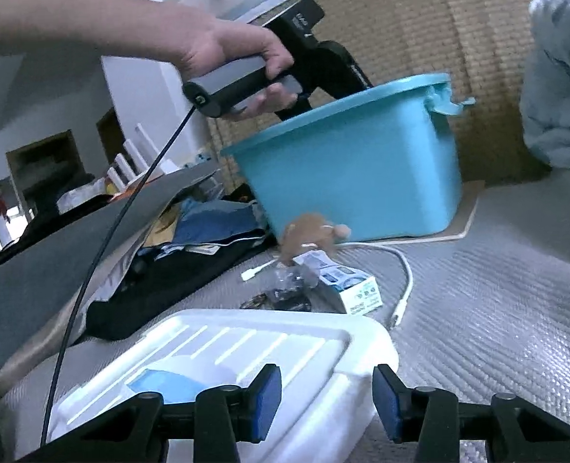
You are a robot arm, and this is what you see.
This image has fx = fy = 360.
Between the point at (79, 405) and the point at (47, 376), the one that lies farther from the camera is the point at (47, 376).
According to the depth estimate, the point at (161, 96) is 84.3cm from the camera.
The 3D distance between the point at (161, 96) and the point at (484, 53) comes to 72.6cm.
